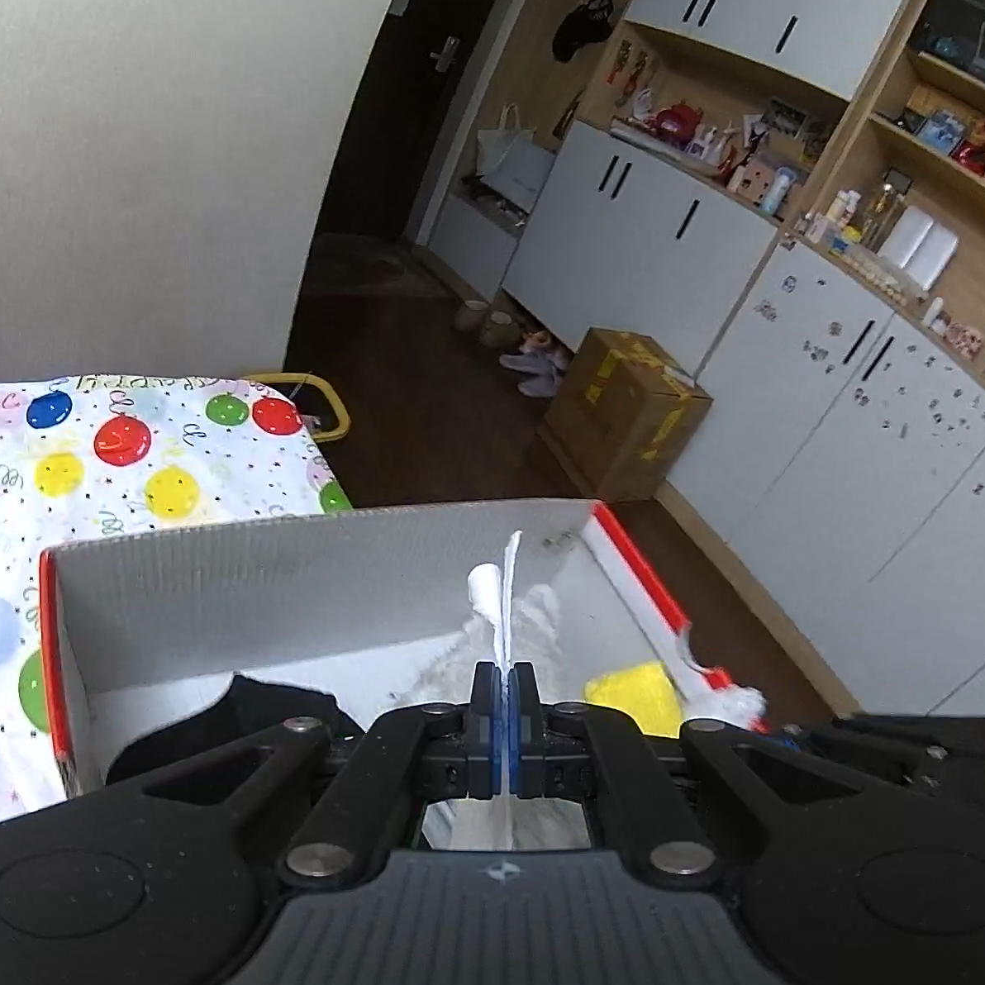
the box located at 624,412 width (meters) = 0.41
